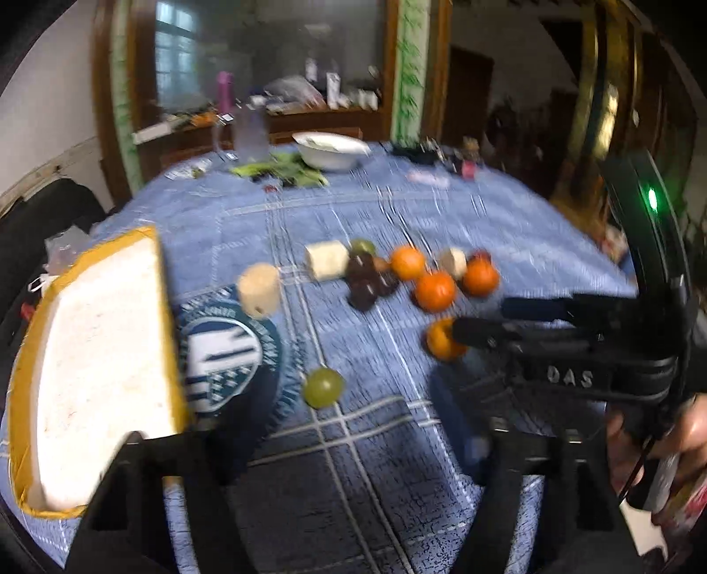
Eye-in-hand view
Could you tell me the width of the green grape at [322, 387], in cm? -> 2 centimetres
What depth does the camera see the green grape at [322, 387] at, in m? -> 0.16 metres
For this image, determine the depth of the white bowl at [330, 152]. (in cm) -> 44 centimetres
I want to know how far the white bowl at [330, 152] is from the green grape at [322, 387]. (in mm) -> 422 millimetres
